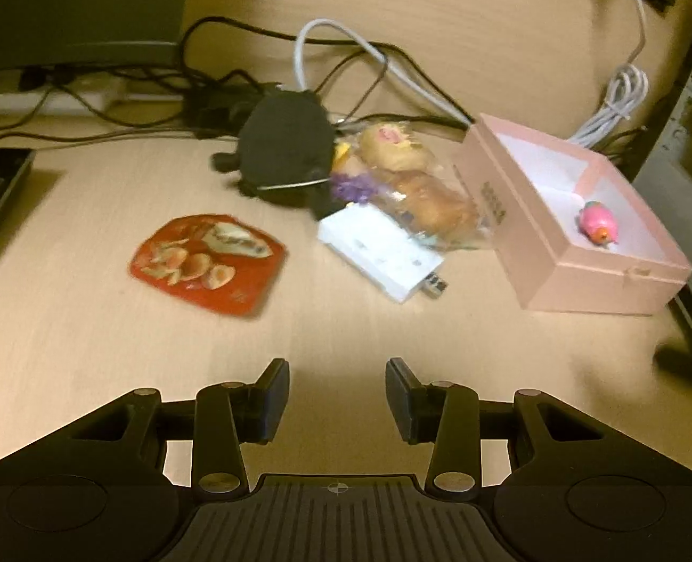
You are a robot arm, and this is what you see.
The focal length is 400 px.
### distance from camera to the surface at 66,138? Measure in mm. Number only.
288

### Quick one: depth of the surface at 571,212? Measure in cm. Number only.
41.4

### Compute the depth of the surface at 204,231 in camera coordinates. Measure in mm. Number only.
235

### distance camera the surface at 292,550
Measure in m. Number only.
0.048

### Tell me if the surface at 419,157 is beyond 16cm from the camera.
Yes.

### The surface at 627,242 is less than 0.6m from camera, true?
Yes.

